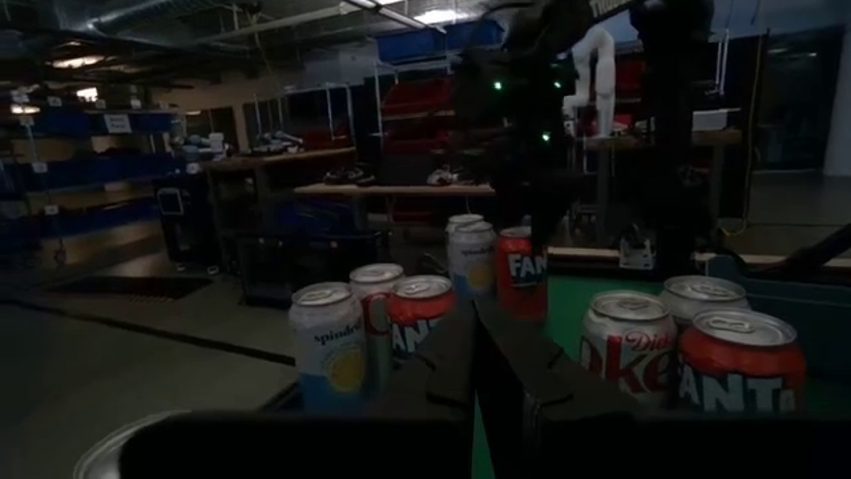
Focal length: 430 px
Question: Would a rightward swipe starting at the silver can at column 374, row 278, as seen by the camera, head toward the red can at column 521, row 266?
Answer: Yes

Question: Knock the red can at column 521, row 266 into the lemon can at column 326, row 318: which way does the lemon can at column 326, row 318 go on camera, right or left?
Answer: Left

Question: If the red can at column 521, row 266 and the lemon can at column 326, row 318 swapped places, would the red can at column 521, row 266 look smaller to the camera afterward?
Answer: No

